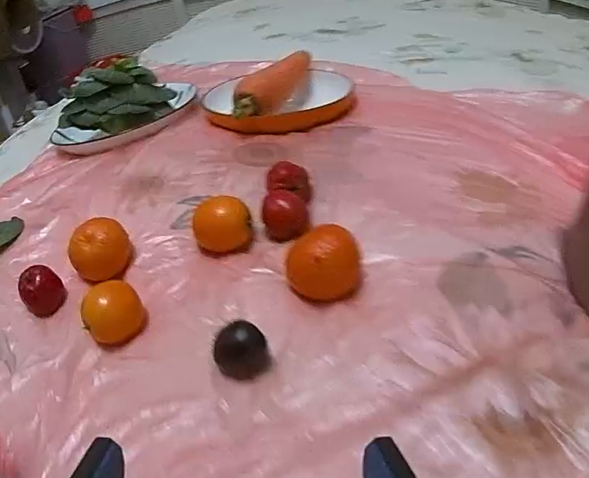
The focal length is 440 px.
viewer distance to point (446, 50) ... 66.7 centimeters
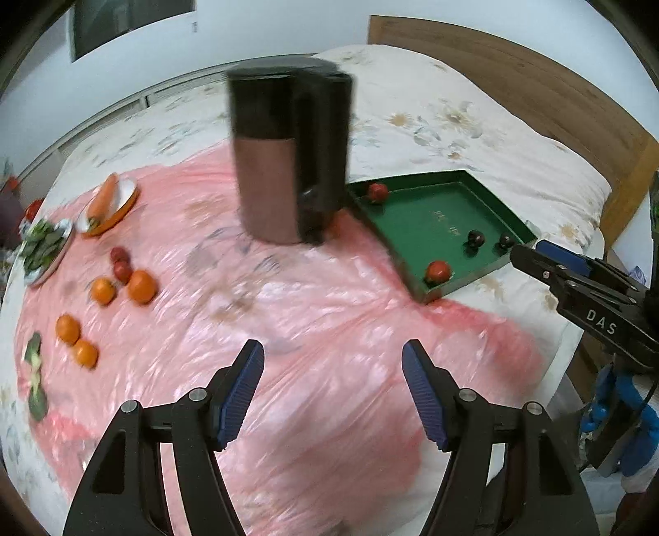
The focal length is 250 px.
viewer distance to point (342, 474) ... 16.7 centimeters
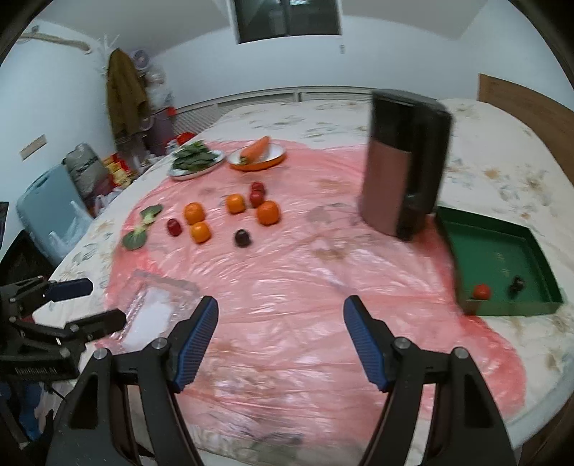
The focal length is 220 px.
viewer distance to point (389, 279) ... 27.2 centimeters
